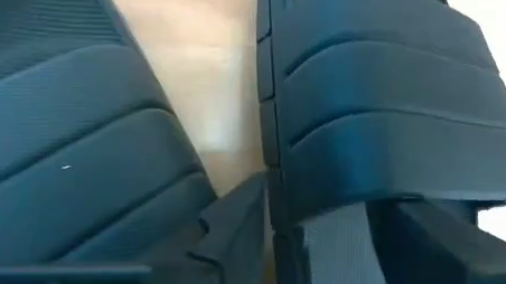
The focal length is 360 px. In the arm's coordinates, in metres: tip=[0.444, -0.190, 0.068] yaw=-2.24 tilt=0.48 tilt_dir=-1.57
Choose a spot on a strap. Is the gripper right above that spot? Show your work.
Strap: at (393, 122)
Going straight down, the gripper lands at: (317, 188)
Gap right in the image ≈ 0.010 m
Gap up in the image ≈ 0.021 m
Image right, in the arm's axes = (cos(yaw), sin(yaw)) = (cos(-2.24), sin(-2.24)) = (-0.620, -0.784)
Image up, in the arm's axes = (-sin(yaw), cos(yaw)) = (0.784, -0.620)
Move = gap right × image right + gap up × image up = 0.010 × (-0.620, -0.784) + 0.021 × (0.784, -0.620) = (0.010, -0.021) m
Goal = tip + move = (0.444, -0.190) + (0.010, -0.021) = (0.454, -0.211) m
Length of the move = √(0.010² + (-0.021)²) = 0.023 m
Lined up (within 0.02 m)? 0.023 ≥ 0.02, so no
